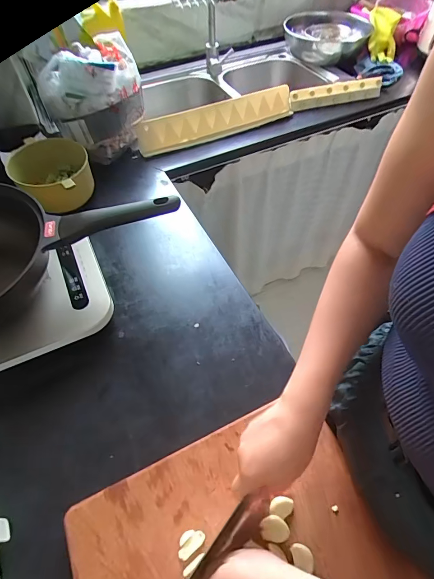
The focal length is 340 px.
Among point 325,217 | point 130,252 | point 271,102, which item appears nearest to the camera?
point 130,252

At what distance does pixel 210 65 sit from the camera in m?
1.088

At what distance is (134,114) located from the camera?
0.820 m

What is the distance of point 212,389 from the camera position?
0.523 metres

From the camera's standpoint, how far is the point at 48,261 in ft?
1.946

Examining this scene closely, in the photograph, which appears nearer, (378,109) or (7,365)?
(7,365)

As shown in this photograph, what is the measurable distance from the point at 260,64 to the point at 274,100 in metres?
0.414

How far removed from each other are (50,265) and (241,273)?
91.8cm

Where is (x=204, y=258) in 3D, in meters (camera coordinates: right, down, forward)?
(-0.025, -0.064, 0.689)

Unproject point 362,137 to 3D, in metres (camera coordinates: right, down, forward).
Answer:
(0.470, -0.489, 1.090)

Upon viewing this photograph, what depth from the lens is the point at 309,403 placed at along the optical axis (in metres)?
0.348

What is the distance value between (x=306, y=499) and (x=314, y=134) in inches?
37.14

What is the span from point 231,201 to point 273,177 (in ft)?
0.498

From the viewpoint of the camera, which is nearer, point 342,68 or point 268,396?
point 268,396

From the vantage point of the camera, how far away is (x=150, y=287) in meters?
0.638

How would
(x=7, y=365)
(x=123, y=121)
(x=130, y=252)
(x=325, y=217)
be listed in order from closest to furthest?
(x=7, y=365) < (x=130, y=252) < (x=123, y=121) < (x=325, y=217)

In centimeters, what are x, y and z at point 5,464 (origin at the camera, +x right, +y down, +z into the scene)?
(-28.3, 23.4, 45.4)

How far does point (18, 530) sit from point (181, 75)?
47.60 inches

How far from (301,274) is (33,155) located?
1.142 m

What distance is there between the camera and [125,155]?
84.9cm

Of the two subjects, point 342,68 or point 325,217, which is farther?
point 325,217

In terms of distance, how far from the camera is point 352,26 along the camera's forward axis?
116.1 cm

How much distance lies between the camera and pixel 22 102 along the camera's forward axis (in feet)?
2.994
